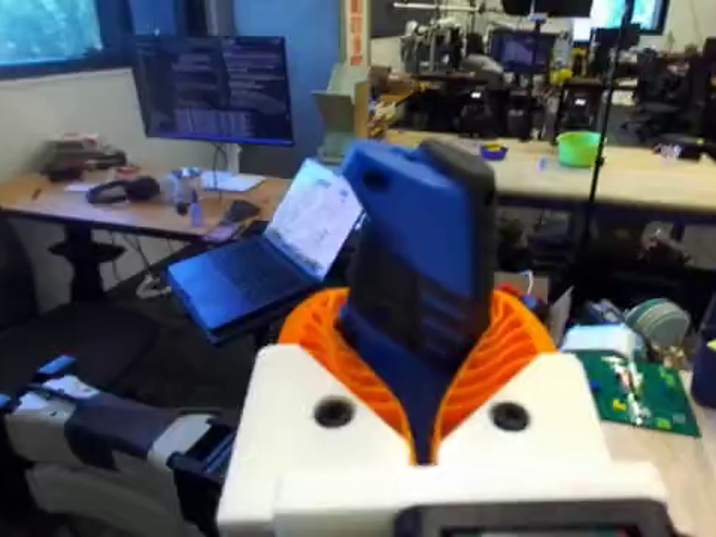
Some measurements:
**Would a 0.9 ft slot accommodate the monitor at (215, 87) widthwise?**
No.

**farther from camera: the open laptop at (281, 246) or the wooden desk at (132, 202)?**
The wooden desk.

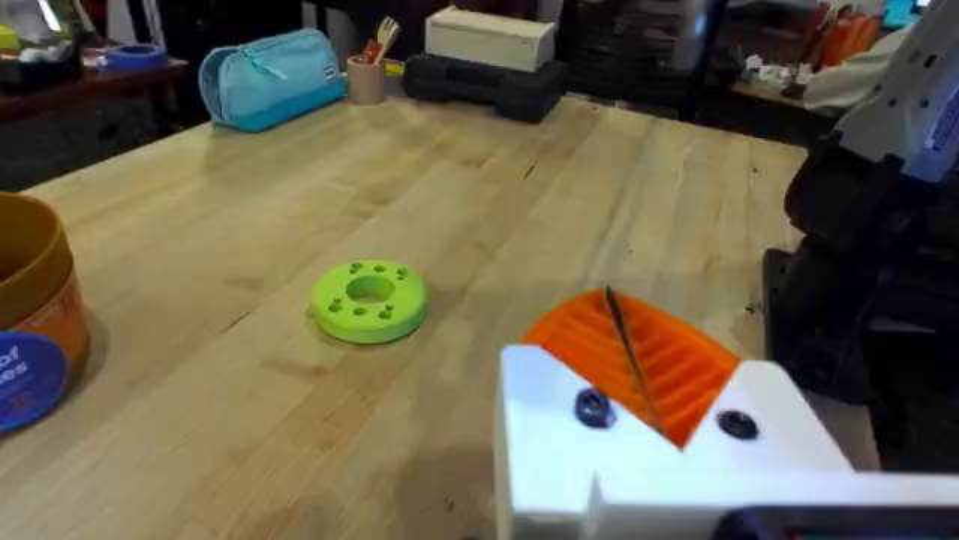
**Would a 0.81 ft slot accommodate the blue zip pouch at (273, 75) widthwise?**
Yes.

